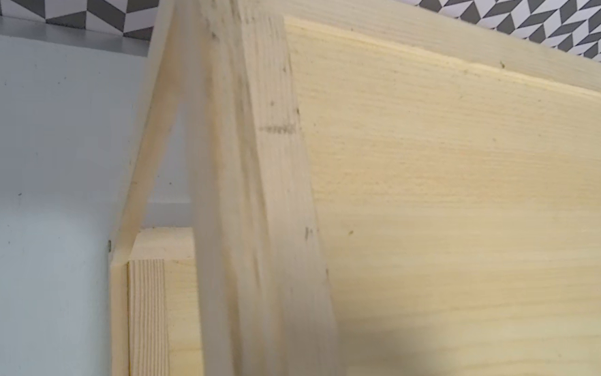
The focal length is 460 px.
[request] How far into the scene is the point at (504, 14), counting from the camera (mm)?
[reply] around 451 mm
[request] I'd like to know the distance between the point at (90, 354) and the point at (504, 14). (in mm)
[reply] around 454 mm
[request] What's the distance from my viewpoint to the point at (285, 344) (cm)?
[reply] around 8.9 cm
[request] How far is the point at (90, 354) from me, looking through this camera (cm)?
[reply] around 27.6 cm
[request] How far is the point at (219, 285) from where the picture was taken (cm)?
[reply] around 8.3 cm
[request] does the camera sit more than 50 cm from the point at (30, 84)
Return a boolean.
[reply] false
